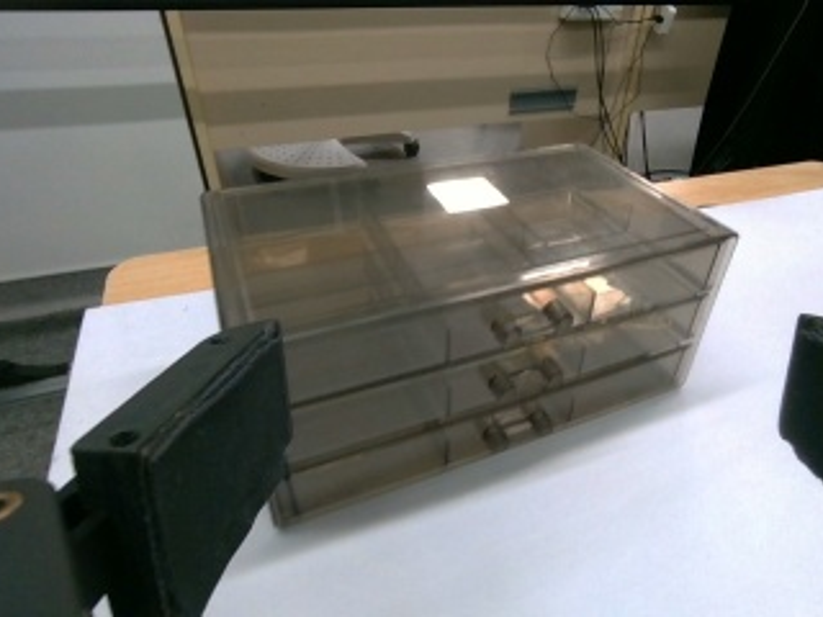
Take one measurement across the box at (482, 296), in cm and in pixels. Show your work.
Real size ≈ 15.8 cm
Edge pixels: (447, 166), (521, 442)
Size in pixels = sqrt((521 - 447)^2 + (442 - 166)^2) = 286 px
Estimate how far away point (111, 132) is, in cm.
114.9
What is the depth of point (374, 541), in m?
0.244
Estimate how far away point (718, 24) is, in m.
1.563
